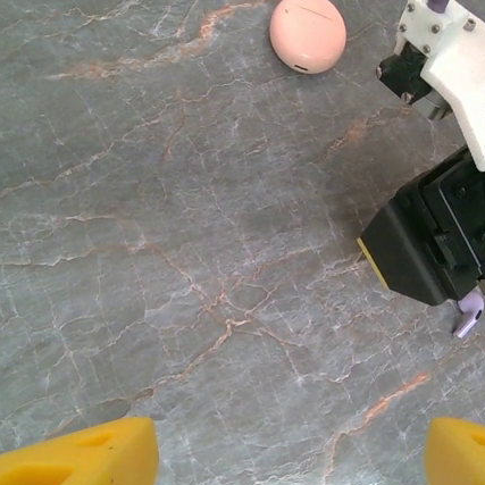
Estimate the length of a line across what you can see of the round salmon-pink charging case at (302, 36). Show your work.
True size ~ 4.8 cm
Opposite edges: (270, 36), (345, 36)
Apparent size = 345 - 270 = 75 px
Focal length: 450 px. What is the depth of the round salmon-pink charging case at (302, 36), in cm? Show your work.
Distance = focal length * true size / apparent size = 450 * 4.8 / 75 = 28.8 cm
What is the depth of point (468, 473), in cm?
7.0
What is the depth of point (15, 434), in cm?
21.7
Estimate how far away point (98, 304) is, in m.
0.236
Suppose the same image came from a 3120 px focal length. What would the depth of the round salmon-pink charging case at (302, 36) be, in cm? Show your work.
Distance = focal length * true size / apparent size = 3120 * 4.8 / 75 = 199.7 cm
